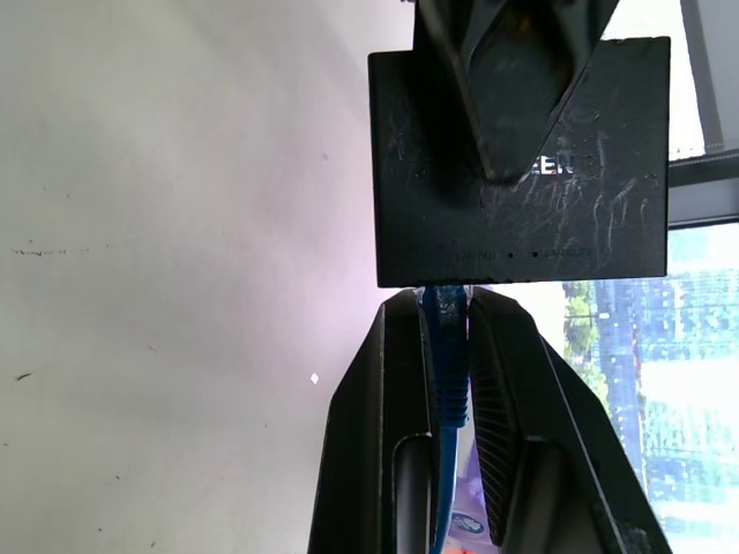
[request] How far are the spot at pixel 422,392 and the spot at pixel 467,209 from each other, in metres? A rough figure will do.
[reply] 0.03 metres.
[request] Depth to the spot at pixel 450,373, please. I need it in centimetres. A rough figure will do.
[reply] 9 centimetres.
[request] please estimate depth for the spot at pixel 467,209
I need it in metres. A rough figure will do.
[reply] 0.08 metres.
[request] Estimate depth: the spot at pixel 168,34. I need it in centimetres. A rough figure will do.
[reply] 18 centimetres.
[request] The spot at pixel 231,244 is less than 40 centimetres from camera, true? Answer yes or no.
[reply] Yes.
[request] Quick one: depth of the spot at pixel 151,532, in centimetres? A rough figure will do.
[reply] 15 centimetres.
